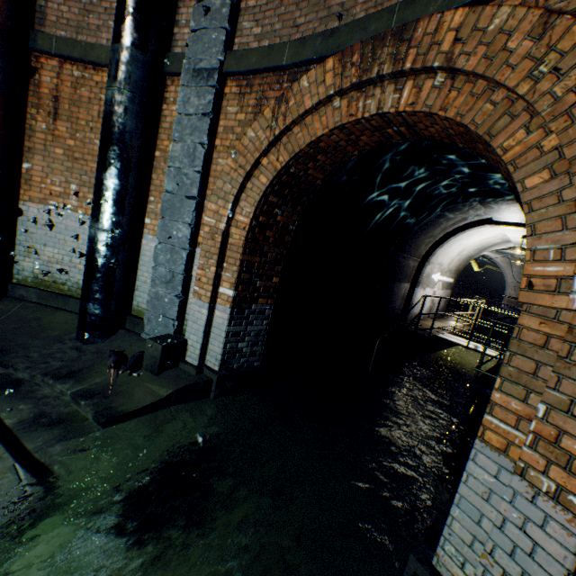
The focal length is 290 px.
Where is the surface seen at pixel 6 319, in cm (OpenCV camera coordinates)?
(-473, 54, 484)

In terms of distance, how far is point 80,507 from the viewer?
2.61 m

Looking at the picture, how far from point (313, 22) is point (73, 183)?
461 cm

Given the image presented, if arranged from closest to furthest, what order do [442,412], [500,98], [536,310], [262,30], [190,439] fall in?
[536,310] < [500,98] < [190,439] < [262,30] < [442,412]

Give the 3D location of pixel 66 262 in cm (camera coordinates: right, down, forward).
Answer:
(-407, -47, 529)

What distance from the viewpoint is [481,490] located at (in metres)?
2.00

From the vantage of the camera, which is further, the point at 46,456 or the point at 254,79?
the point at 254,79

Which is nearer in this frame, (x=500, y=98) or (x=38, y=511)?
(x=500, y=98)

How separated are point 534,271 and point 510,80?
132cm

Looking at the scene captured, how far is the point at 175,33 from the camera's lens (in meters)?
4.48

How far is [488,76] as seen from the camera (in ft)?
6.86

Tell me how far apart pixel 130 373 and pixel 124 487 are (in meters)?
1.63

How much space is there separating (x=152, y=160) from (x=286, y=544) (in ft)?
17.8

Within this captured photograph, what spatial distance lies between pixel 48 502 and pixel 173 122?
496cm

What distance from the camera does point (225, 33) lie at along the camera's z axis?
3.95 metres

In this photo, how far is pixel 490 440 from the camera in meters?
1.99

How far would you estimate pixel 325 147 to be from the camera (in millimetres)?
3648

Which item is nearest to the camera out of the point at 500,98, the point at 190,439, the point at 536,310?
the point at 536,310

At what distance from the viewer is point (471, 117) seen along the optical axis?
229 centimetres

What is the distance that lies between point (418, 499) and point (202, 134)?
5.53m

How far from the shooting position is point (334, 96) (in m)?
3.22

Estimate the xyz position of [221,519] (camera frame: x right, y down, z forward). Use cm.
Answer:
(-64, 224, 279)

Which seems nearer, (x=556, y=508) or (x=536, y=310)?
(x=556, y=508)
